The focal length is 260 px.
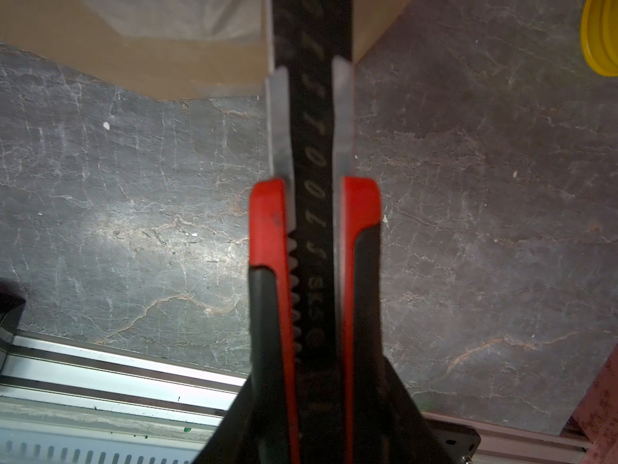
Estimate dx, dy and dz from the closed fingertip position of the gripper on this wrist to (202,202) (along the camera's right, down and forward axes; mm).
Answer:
(-89, -72, 122)

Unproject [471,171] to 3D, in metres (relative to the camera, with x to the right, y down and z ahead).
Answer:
(0.156, -0.055, 0.244)

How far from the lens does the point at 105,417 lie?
255 mm

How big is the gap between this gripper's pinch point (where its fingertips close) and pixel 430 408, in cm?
33.5

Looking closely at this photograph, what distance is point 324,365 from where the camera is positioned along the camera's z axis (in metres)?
0.068

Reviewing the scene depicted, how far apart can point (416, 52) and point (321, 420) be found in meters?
0.248

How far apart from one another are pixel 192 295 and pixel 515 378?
395 millimetres

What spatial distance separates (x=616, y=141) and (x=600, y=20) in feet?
0.388

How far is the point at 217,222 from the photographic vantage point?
22.4cm

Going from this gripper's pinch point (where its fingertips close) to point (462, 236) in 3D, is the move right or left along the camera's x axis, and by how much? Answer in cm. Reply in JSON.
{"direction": "right", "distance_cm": 15.5}

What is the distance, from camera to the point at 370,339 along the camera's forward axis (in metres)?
0.063

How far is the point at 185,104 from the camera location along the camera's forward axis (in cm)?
19.7

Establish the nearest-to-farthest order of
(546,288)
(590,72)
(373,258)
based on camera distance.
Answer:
1. (373,258)
2. (590,72)
3. (546,288)

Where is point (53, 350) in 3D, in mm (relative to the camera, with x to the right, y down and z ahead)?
(-219, 95, 234)

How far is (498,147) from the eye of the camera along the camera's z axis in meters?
0.241

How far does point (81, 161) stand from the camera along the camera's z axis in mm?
198

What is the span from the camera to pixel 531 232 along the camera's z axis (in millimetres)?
272

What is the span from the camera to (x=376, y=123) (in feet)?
0.722

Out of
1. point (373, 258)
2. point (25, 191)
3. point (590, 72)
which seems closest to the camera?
point (373, 258)

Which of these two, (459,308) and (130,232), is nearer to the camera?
(130,232)

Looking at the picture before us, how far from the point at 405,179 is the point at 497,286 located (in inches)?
6.49

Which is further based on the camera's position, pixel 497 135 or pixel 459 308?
pixel 459 308

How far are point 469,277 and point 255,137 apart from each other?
0.253 meters

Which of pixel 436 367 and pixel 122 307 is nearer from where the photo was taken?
pixel 122 307

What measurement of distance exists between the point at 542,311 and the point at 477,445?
17.8 centimetres

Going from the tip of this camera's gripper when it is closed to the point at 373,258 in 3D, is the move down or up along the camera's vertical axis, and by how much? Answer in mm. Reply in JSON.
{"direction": "up", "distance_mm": 42}

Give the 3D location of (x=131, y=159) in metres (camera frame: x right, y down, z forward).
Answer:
(-0.135, -0.052, 0.202)
